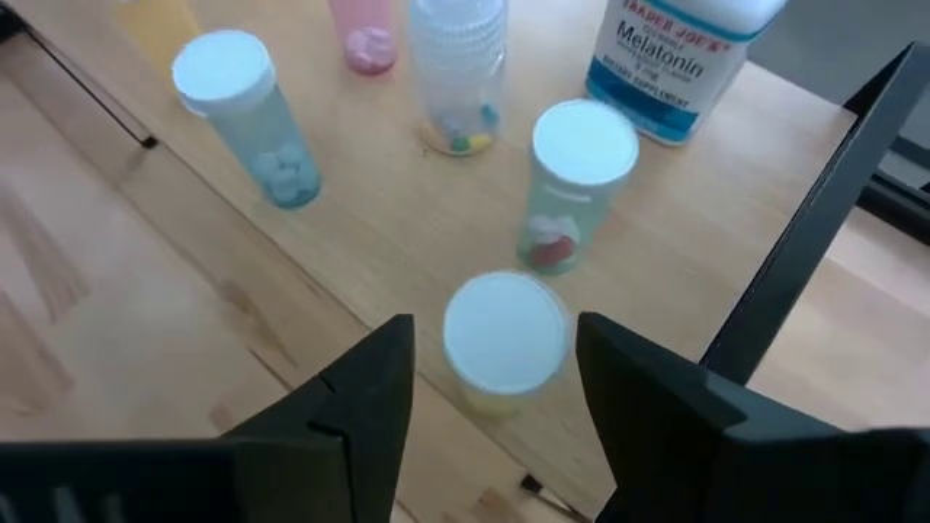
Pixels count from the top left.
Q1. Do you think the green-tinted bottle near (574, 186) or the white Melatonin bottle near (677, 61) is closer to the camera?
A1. The green-tinted bottle

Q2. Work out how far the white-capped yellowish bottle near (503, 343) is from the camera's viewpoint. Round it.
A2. ~10 cm

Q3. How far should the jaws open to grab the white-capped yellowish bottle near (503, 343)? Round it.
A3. ~3 cm

